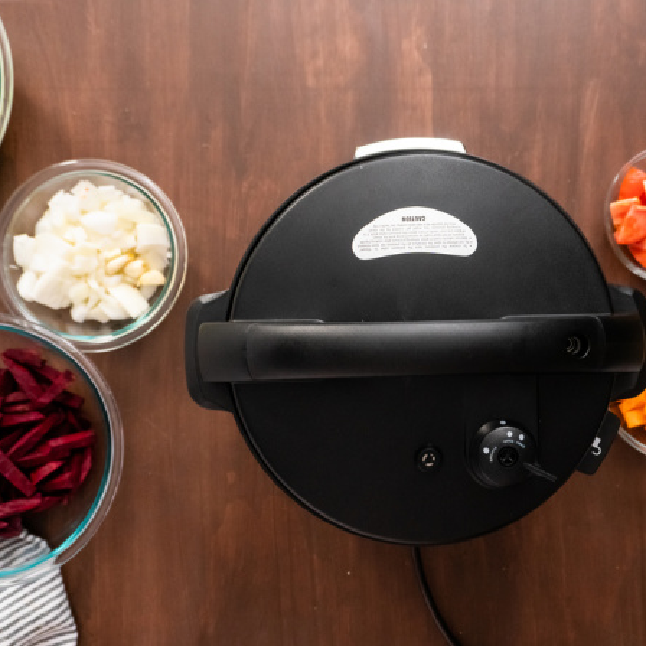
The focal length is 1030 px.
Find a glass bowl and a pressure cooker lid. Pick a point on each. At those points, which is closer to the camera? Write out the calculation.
Glass bowl: at (26, 224), depth ~ 86.0 cm
Pressure cooker lid: at (421, 349), depth ~ 65.8 cm
Comparison: 65.8 < 86.0
Closer: pressure cooker lid
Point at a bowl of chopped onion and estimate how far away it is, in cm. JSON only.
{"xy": [90, 253], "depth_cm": 83.1}
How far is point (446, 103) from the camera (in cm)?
87.7
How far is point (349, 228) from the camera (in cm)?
71.4
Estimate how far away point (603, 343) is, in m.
0.672
